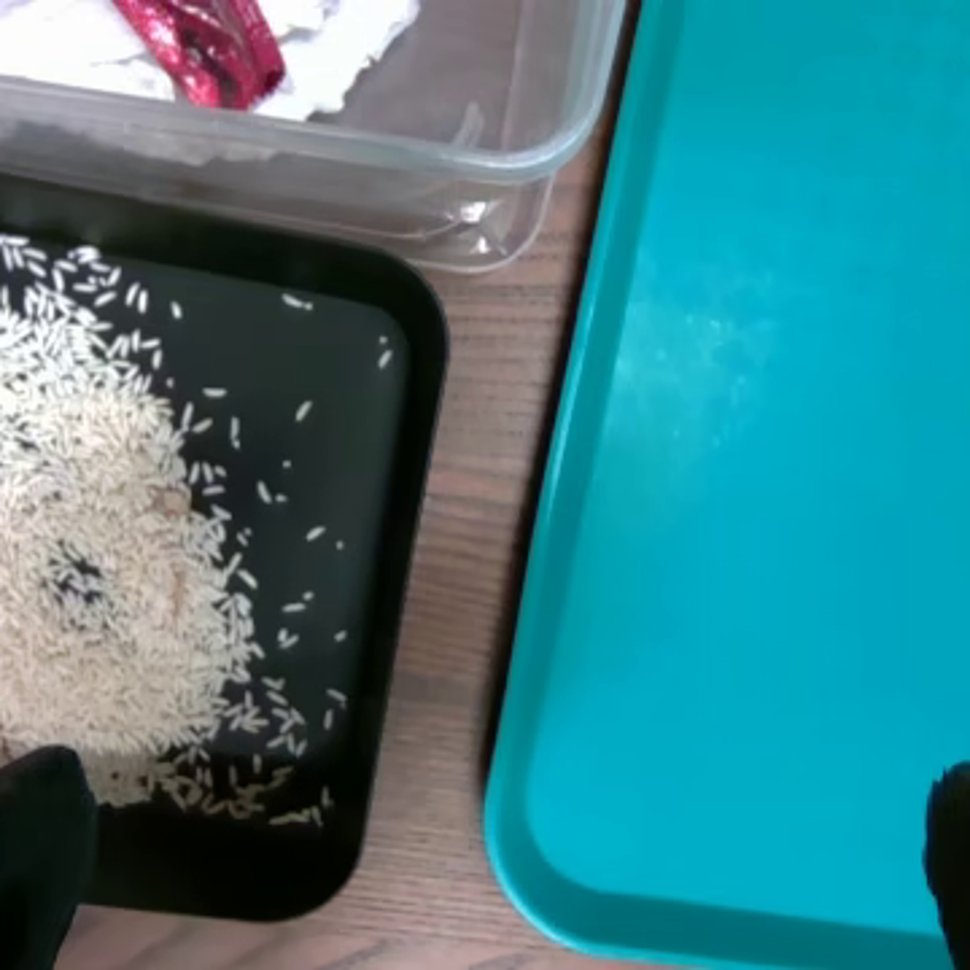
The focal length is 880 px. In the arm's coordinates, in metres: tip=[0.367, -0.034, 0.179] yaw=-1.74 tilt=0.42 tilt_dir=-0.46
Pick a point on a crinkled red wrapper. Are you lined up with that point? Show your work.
Crinkled red wrapper: at (203, 41)
Where the gripper would land: (435, 558)
Error right in the image ≈ -0.063 m
Error up in the image ≈ 0.140 m
Image right, in the arm's axes = (cos(yaw), sin(yaw)) = (cos(-1.74), sin(-1.74)) = (-0.168, -0.986)
Image up, in the arm's axes = (-sin(yaw), cos(yaw)) = (0.986, -0.168)
Move = error right · image right + error up · image up = -0.063 · (-0.168, -0.986) + 0.140 · (0.986, -0.168) = (0.149, 0.039) m
Target = tip + move = (0.367, -0.034) + (0.149, 0.039) = (0.516, 0.005) m
Distance to move = √(0.149² + 0.039²) = 0.154 m
Lined up (within 0.02 m)? 0.154 ≥ 0.02, so no
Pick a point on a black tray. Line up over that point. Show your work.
Black tray: at (357, 785)
Where the gripper would land: (435, 558)
Error right in the image ≈ -0.023 m
Error up in the image ≈ -0.071 m
Image right, in the arm's axes = (cos(yaw), sin(yaw)) = (cos(-1.74), sin(-1.74)) = (-0.168, -0.986)
Image up, in the arm's axes = (-sin(yaw), cos(yaw)) = (0.986, -0.168)
Move = error right · image right + error up · image up = -0.023 · (-0.168, -0.986) + (-0.071) · (0.986, -0.168) = (-0.066, 0.035) m
Target = tip + move = (0.367, -0.034) + (-0.066, 0.035) = (0.301, 0.001) m
Distance to move = √((-0.066)² + 0.035²) = 0.075 m
Lined up before the move (within 0.02 m)? 0.075 ≥ 0.02, so no
